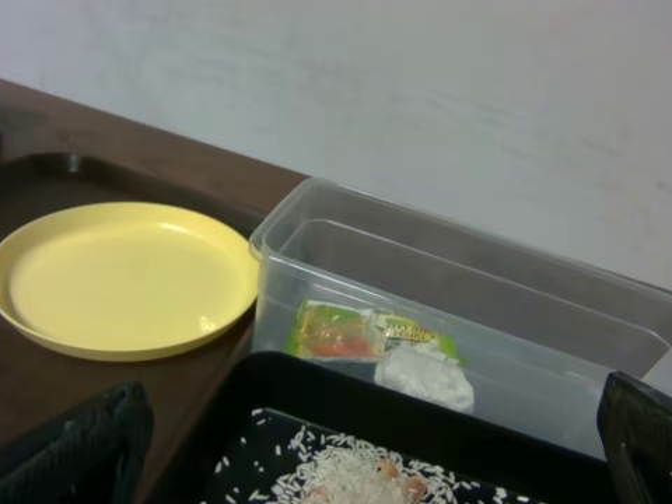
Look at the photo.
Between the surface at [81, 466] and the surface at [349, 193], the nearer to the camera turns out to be the surface at [81, 466].
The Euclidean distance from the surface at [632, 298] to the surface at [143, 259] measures 0.394m.
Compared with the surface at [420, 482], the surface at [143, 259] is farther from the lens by 0.121m.
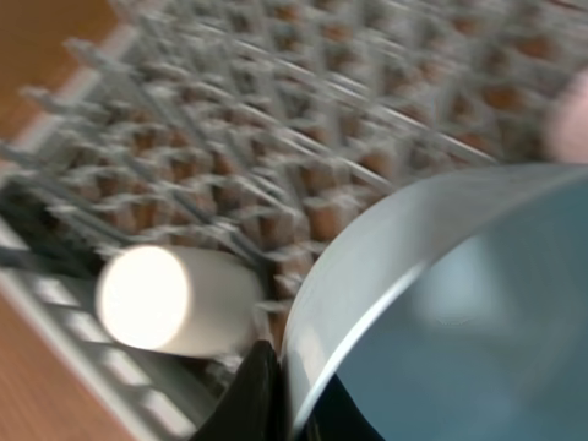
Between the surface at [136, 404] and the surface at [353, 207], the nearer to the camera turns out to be the surface at [136, 404].
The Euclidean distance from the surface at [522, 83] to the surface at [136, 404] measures 0.352m.
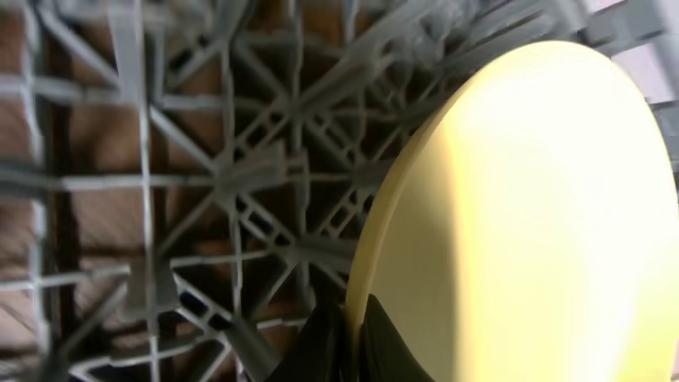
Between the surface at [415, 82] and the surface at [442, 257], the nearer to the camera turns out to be the surface at [442, 257].
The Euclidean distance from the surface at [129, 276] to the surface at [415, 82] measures 0.203m.
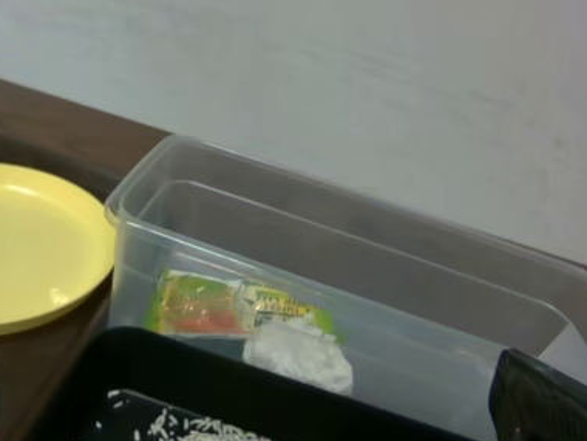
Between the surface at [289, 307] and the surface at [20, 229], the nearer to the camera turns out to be the surface at [289, 307].
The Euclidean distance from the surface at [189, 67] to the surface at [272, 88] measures 0.101m.
